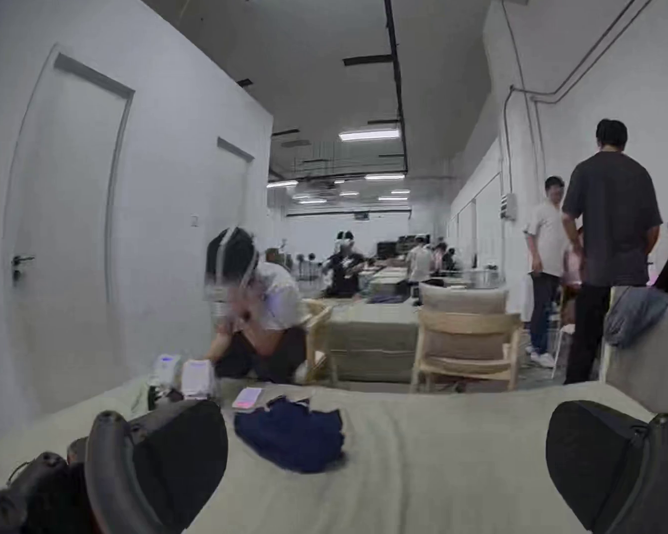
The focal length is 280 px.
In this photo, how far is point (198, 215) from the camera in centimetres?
263.4

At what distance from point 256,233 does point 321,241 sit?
15.354 ft

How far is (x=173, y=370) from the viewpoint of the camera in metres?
0.844

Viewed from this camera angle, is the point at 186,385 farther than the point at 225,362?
No

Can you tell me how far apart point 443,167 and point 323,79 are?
15.011ft

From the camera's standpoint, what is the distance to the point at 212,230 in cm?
291.5

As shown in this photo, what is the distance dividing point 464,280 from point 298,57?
5.901m

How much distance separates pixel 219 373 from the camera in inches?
45.63

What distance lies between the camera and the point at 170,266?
228.8cm

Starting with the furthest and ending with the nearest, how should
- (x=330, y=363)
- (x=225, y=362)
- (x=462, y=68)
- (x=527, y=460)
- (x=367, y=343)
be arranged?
(x=462, y=68) > (x=367, y=343) > (x=330, y=363) > (x=225, y=362) > (x=527, y=460)

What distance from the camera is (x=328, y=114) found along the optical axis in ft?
25.273

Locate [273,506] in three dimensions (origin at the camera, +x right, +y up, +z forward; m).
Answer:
(-0.150, -0.481, 0.440)

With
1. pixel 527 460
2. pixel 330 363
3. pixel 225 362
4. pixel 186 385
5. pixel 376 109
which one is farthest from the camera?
pixel 376 109

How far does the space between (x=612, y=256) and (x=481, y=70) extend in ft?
20.059

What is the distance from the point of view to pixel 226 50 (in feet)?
15.112

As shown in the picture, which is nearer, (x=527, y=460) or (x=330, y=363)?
(x=527, y=460)

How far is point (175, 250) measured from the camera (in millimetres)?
2354

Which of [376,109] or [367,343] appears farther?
[376,109]

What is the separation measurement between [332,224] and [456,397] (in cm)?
756.1

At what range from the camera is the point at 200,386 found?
790 millimetres

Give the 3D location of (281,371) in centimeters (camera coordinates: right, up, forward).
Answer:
(-23.4, -44.2, 115.7)

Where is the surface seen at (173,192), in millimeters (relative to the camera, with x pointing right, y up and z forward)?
(-1461, 651, 2273)

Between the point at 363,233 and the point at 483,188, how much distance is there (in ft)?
12.335
